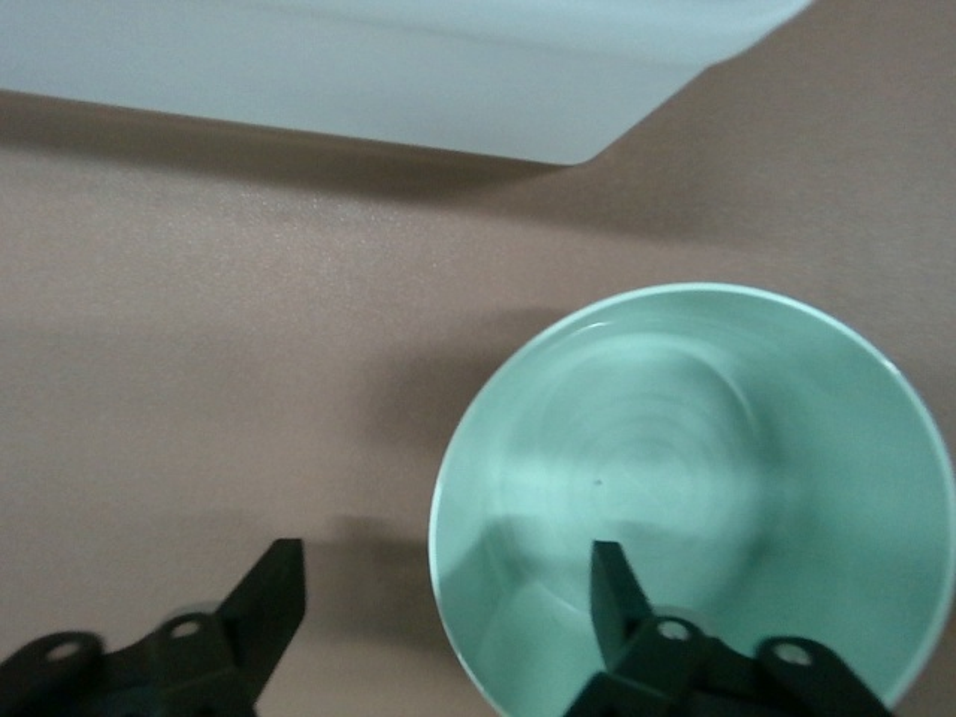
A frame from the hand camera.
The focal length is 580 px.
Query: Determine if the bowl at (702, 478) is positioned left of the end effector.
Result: no
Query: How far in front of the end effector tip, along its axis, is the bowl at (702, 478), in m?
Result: Around 0.016 metres to go.
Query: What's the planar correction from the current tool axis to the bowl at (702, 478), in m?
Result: It's 0.078 metres right and 0.026 metres up in the gripper's frame.
